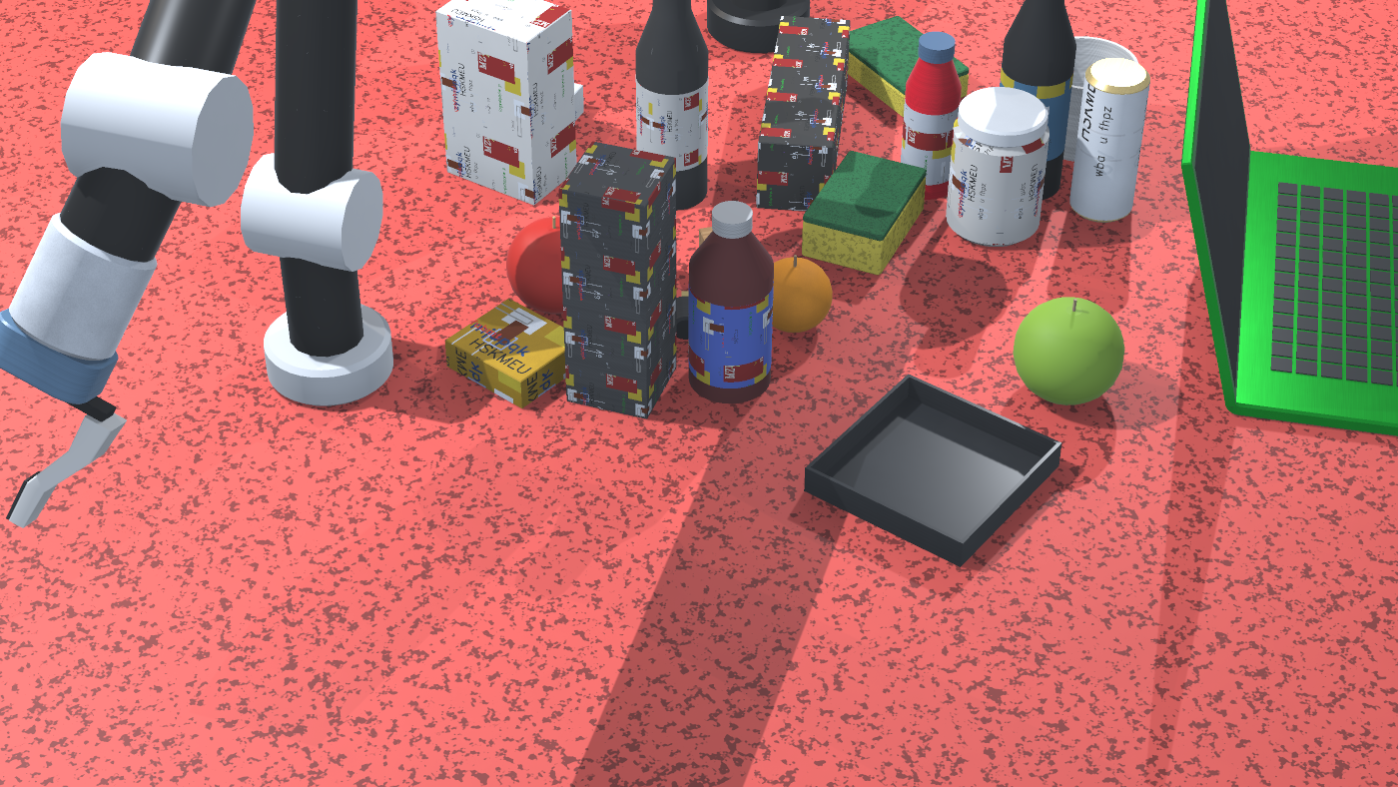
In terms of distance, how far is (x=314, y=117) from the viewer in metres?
1.74

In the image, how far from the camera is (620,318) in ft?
5.87

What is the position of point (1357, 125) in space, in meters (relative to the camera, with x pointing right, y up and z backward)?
(0.589, 0.240, -2.168)

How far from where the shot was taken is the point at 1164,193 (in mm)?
2083

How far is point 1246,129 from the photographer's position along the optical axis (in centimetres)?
209.3

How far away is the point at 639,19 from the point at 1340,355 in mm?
768

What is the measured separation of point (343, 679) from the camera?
163.0cm

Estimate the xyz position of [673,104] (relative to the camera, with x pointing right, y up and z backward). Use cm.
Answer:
(-2.1, 23.7, -199.3)

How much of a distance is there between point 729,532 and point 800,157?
41.3cm

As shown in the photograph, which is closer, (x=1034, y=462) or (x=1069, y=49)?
(x=1034, y=462)

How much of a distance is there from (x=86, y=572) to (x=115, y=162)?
463mm

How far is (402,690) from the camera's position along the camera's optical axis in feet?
5.32

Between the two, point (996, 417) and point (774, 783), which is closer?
point (774, 783)

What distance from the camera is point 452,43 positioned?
2011mm

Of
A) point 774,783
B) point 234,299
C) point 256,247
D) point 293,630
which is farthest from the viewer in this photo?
point 234,299

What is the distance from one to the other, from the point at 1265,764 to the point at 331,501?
2.247ft

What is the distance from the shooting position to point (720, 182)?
2.09 metres
